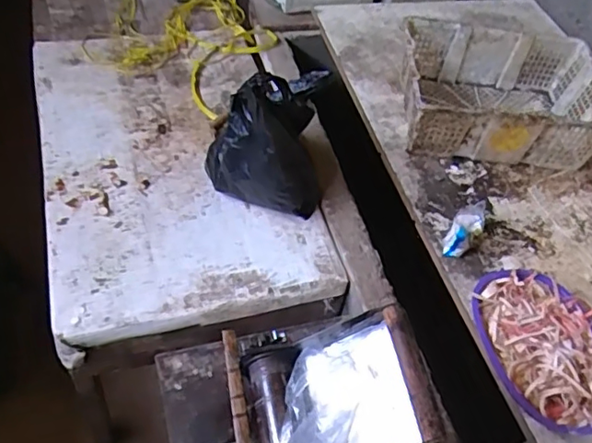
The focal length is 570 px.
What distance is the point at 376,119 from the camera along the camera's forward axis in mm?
1369

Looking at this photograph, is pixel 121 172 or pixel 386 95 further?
pixel 386 95

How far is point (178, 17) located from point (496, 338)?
1.17 metres

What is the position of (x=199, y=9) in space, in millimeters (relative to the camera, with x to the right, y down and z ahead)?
(-269, -590, 1603)

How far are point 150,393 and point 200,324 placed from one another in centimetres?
50.1

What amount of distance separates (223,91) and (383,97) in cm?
40.1

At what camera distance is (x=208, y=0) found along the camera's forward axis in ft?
5.28

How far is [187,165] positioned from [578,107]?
37.63 inches

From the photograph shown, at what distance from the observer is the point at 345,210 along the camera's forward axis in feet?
3.98

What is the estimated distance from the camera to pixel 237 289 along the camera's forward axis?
106.3cm

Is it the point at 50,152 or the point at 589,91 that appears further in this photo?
the point at 589,91

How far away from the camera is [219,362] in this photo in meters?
0.94

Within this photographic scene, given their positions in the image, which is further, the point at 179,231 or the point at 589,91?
the point at 589,91

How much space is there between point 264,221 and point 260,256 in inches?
3.62

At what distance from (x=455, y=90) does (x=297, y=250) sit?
2.297 ft

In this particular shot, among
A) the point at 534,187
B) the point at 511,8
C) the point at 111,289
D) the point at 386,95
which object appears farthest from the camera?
the point at 511,8

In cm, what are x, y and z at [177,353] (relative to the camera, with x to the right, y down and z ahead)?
(-19.6, 21.8, 95.2)

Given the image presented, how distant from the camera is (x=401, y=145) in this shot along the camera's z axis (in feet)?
4.34

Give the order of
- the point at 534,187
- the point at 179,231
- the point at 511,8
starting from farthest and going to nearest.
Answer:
the point at 511,8 → the point at 534,187 → the point at 179,231

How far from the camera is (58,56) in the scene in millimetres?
1395

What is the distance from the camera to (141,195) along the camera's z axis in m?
1.18

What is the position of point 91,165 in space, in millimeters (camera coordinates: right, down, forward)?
(-420, -115, 1194)

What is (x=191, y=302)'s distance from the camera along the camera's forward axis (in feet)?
3.40
